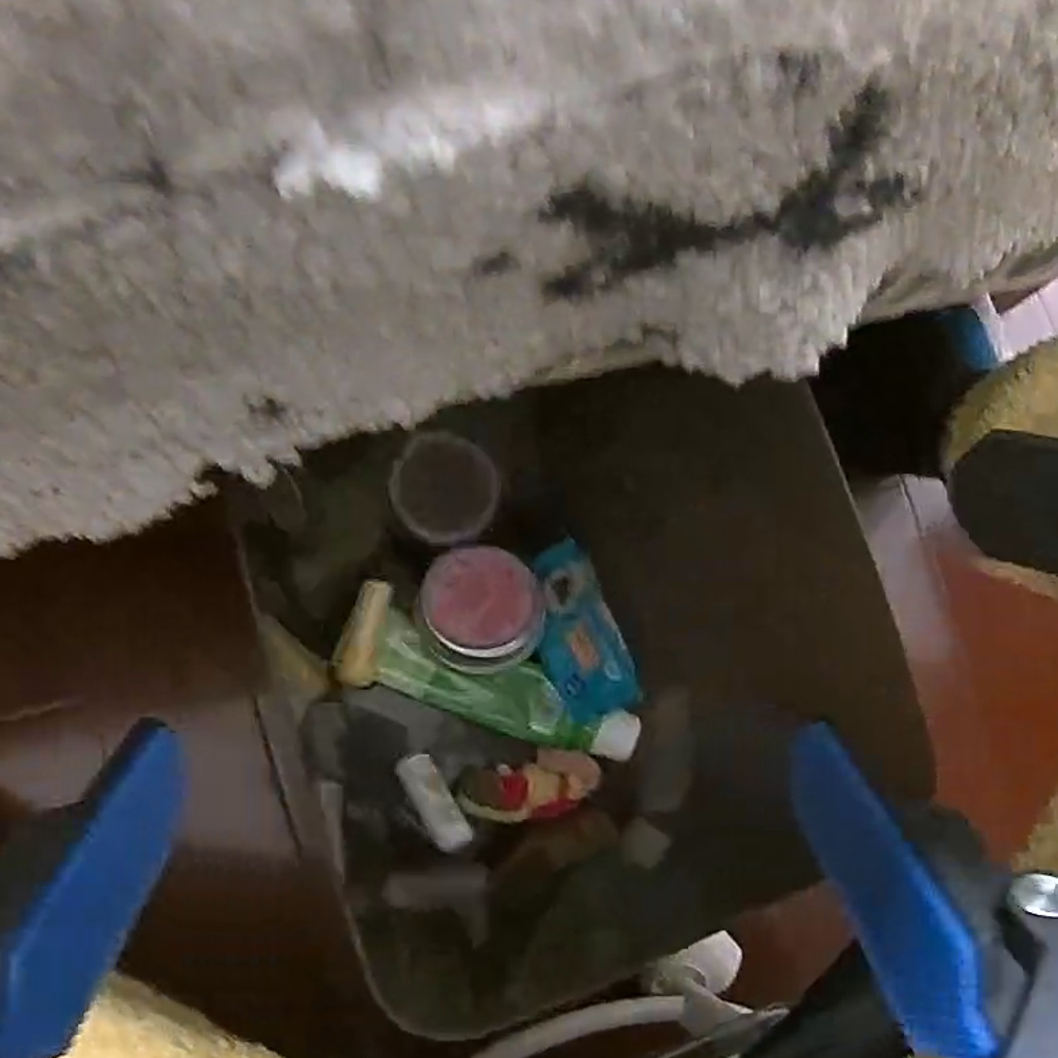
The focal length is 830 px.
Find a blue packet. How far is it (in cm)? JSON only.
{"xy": [586, 648], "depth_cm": 43.4}
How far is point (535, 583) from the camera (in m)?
0.435
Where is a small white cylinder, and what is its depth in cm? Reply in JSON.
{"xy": [435, 800], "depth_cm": 40.1}
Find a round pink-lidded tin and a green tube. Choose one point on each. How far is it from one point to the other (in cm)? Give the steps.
Round pink-lidded tin: at (482, 607), depth ≈ 42.8 cm
Green tube: at (462, 682), depth ≈ 42.7 cm
Gap in the image plane ≈ 4.1 cm
Depth gap = 42.8 - 42.7 = 0.1 cm
Straight-line distance = sqrt(gap in the image plane^2 + depth gap^2) = sqrt(4.1^2 + 0.1^2) = 4.1 cm
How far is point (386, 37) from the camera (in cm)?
9.1
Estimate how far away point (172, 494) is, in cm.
17.5
